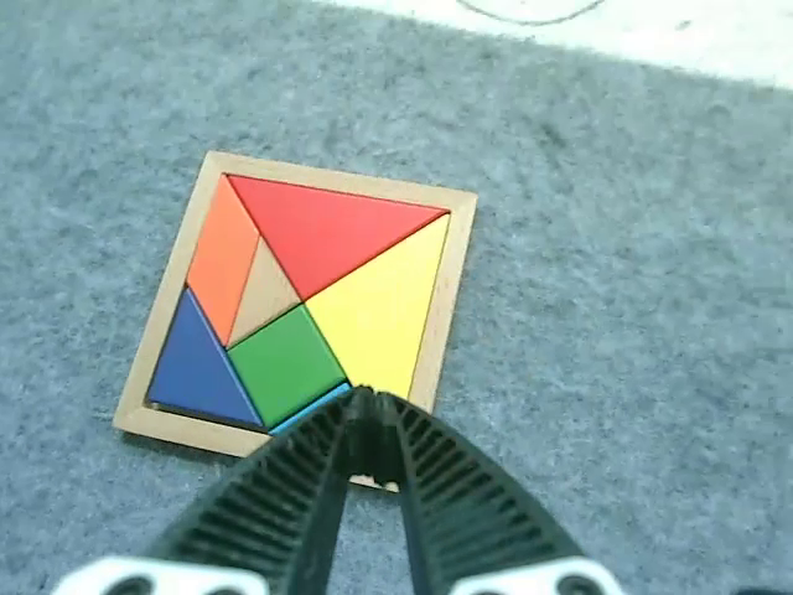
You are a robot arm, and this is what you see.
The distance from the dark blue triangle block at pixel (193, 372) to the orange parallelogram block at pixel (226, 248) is 5 cm.
